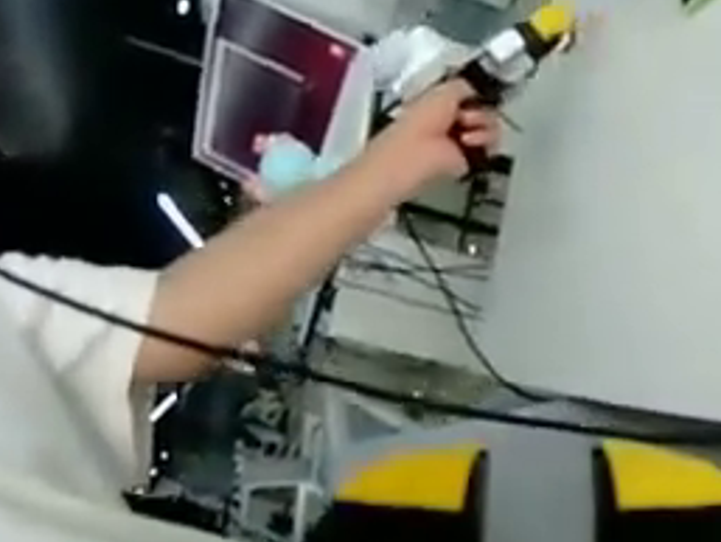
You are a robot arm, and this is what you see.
How far away from the viewer does the spot at pixel (624, 144) sit? [centimeters] Roughly is fine. Use a full sentence.
Along the camera's viewing axis, the spot at pixel (624, 144) is 40 centimeters out.
is the spot at pixel (116, 35) more distant from the lens than the spot at pixel (576, 332)
yes
In the actual world, the spot at pixel (495, 63) is how far from the spot at pixel (576, 332)? [centimeters] Roughly is fine. Use a full sentence.
The 3D distance between the spot at pixel (495, 63) and the spot at pixel (576, 332) comes to 26 centimeters.
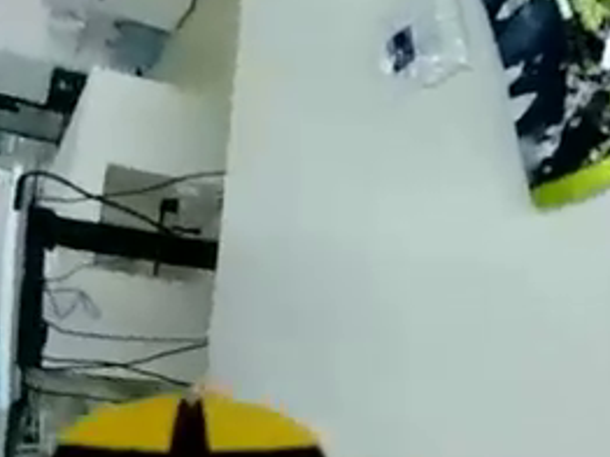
How far away from the viewer does the spot at pixel (341, 164) sit? [centimeters] Roughly is fine. Use a full sentence.
Along the camera's viewing axis, the spot at pixel (341, 164) is 30 centimeters out.
is the spot at pixel (427, 124) more distant from the lens than the spot at pixel (187, 113)
no
In the actual world, the spot at pixel (94, 248) is how far from the spot at pixel (424, 290)? [centimeters] Roughly is fine. Use a full sentence.
The 3D distance between the spot at pixel (94, 248) and the spot at pixel (424, 290) comes to 54 centimeters.
